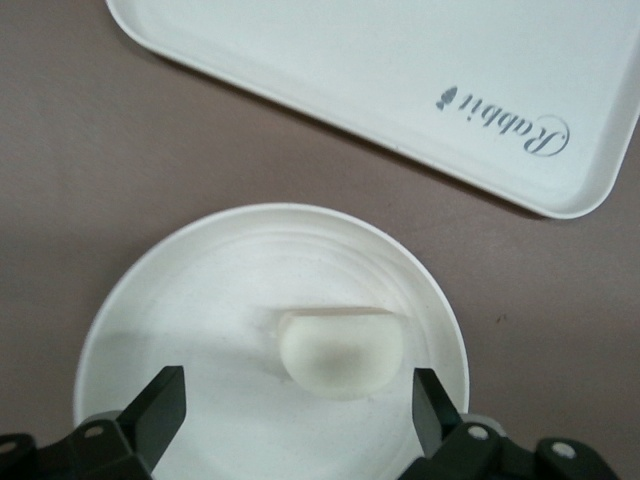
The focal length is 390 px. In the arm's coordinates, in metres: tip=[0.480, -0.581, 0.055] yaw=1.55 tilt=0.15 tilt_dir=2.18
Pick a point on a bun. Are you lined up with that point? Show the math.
Bun: pixel (340, 350)
Spot straight below the gripper: (296, 372)
Gap right in the picture ≈ 0.022 m
Gap up in the picture ≈ 0.010 m
Picture right, in the arm's axes = (cos(yaw), sin(yaw)) = (cos(1.55), sin(1.55)) = (0.021, 1.000)
Picture up, in the arm's axes = (-sin(yaw), cos(yaw)) = (-1.000, 0.021)
Move = gap right × picture right + gap up × picture up = 0.022 × (0.021, 1.000) + 0.010 × (-1.000, 0.021) = (-0.010, 0.022) m
Goal = tip + move = (0.480, -0.581) + (-0.010, 0.022) = (0.470, -0.559) m
Length of the move = √((-0.010)² + 0.022²) = 0.024 m
Lined up (within 0.02 m)? 0.024 ≥ 0.02, so no
